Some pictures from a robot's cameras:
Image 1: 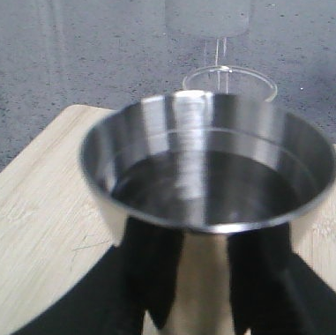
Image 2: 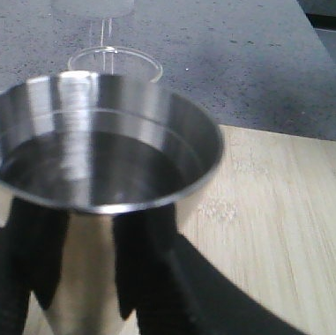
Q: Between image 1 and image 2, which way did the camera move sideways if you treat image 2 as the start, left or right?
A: Left
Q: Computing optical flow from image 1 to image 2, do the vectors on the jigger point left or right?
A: Left
